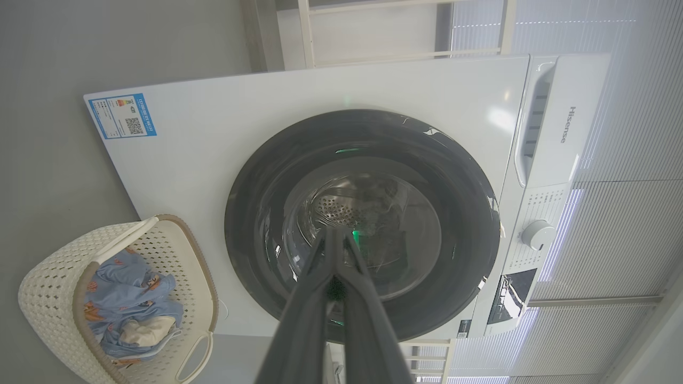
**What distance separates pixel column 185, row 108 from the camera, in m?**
~0.42 meters

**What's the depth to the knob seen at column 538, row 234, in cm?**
~49 centimeters

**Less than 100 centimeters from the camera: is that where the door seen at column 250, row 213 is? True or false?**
True

